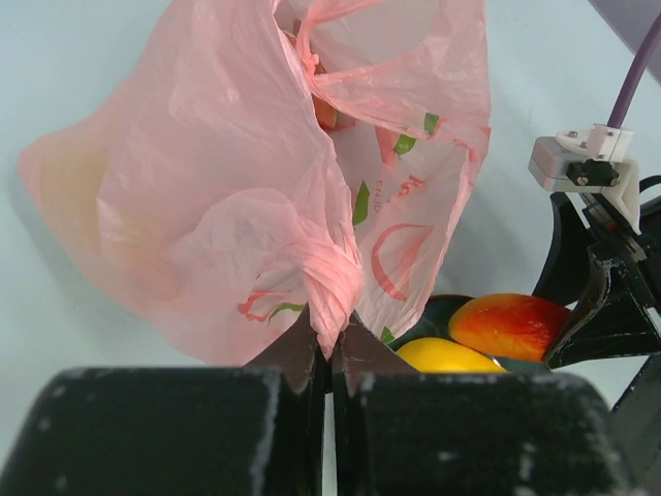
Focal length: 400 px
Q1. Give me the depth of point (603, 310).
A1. 27.4 centimetres

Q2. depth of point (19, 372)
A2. 29.0 centimetres

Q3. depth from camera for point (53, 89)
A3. 35.2 centimetres

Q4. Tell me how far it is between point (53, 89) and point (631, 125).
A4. 68.9 centimetres

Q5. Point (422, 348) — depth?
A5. 32.9 centimetres

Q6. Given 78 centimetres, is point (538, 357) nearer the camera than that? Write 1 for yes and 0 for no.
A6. 1

